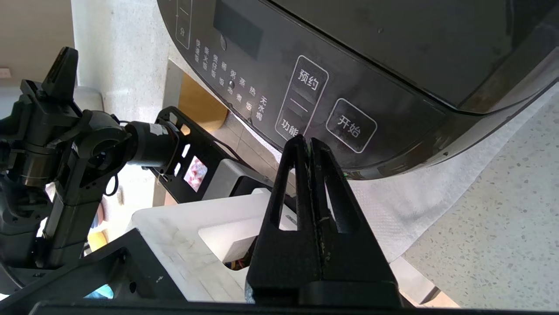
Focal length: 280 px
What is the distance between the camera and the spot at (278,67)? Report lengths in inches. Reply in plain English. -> The estimated depth of the spot at (278,67) from the camera is 5.7 inches.
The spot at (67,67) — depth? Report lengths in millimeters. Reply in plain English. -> The camera sees the spot at (67,67) at a depth of 384 millimeters.
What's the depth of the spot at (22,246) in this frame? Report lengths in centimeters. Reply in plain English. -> The distance from the camera to the spot at (22,246) is 45.5 centimeters.
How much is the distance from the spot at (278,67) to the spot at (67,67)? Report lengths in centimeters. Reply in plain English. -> The distance separating the spot at (278,67) and the spot at (67,67) is roughly 38.5 centimeters.
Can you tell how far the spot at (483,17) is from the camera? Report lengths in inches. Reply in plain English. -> From the viewpoint of this photo, the spot at (483,17) is 3.3 inches away.
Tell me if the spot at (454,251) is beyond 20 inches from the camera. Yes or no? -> no
